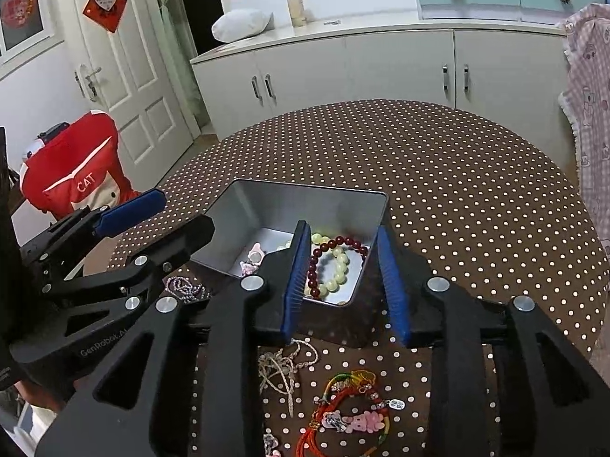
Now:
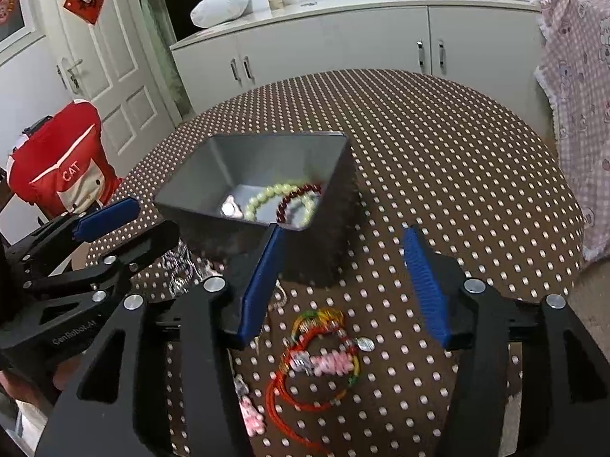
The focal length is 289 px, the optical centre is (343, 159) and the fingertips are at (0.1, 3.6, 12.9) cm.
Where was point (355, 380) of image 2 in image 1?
[385, 438]
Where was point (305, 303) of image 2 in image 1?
[337, 362]
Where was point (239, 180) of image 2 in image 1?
[266, 225]
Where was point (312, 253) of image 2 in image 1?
[344, 311]
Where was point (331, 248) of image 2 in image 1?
[364, 306]
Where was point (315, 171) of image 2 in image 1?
[348, 221]
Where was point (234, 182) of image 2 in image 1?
[260, 226]
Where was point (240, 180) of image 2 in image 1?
[267, 224]
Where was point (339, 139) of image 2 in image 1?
[379, 194]
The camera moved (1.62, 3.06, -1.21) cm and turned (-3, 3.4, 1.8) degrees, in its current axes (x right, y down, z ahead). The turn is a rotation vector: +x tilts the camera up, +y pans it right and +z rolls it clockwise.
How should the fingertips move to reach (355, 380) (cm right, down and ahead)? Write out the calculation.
Same point in image 1: (385, 438)
Lens distortion: too large to triangulate
Depth ≈ 13.0 cm
Right of the camera ≈ 0.7 cm
Down from the camera ≈ 12.8 cm
Offset = (right, down, depth) - fingertips = (0.7, 12.8, 13.0) - (0.1, 3.6, 12.9) = (0.6, 9.2, 0.1) cm
Would the fingertips close on that exact spot? no
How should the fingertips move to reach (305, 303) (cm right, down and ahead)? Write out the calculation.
Same point in image 1: (337, 362)
Lens distortion: too large to triangulate
Depth ≈ 17.8 cm
Right of the camera ≈ -2.6 cm
Down from the camera ≈ 9.8 cm
Offset = (right, down, depth) - fingertips = (-2.6, 9.8, 17.8) - (0.1, 3.6, 12.9) = (-2.7, 6.2, 4.9) cm
Would the fingertips close on that exact spot? no
